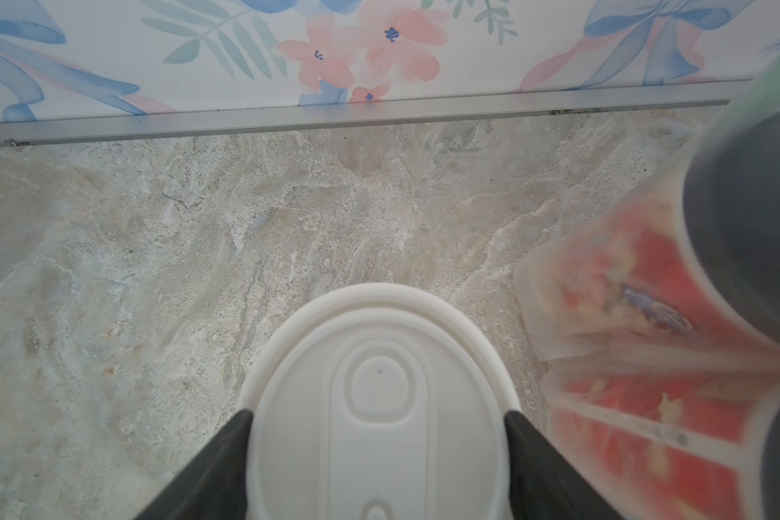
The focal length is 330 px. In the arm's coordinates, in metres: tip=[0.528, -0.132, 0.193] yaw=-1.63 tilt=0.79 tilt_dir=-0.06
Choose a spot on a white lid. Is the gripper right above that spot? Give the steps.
White lid: at (378, 370)
Where the gripper would land: (384, 422)
Error right in the picture: about -0.001 m
Error up in the picture: about 0.014 m
Picture right, in the arm's axes = (cos(yaw), sin(yaw)) = (cos(-1.63), sin(-1.63)) = (-0.059, -0.998)
Picture up, in the arm's axes = (-sin(yaw), cos(yaw)) = (0.998, -0.059)
Move = error right * picture right + error up * picture up = -0.001 * (-0.059, -0.998) + 0.014 * (0.998, -0.059) = (0.014, 0.000) m
New position = tip + move = (0.528, -0.132) + (0.014, 0.000) = (0.542, -0.132) m
Length of the move = sqrt(0.014^2 + 0.000^2) = 0.014 m
Lined up (within 0.02 m)? 0.014 < 0.02, so yes
